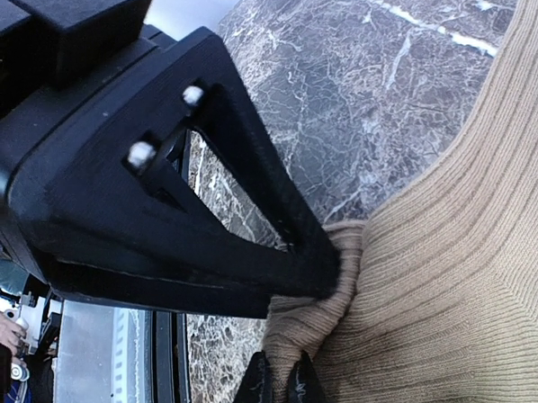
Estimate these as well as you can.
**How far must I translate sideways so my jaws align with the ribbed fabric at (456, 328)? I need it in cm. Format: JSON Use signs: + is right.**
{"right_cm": 4.8}

